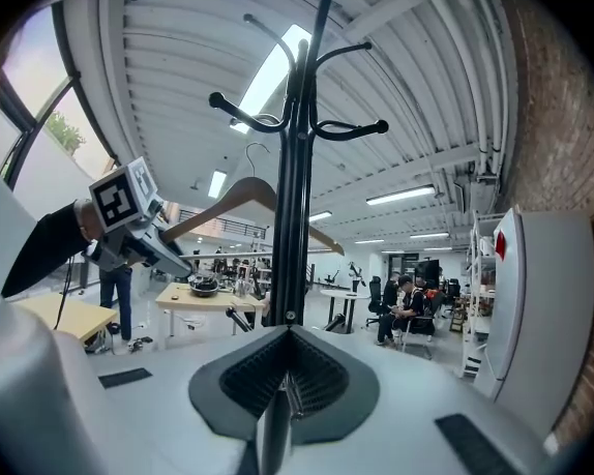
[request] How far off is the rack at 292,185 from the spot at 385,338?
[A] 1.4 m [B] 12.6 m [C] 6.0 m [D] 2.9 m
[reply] [D] 2.9 m
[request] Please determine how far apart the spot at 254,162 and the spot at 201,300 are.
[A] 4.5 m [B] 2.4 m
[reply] [B] 2.4 m
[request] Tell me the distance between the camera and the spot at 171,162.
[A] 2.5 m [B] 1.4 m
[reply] [A] 2.5 m
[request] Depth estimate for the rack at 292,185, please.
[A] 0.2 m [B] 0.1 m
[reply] [A] 0.2 m
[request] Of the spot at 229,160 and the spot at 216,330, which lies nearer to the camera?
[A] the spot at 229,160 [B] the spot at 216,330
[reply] [B] the spot at 216,330
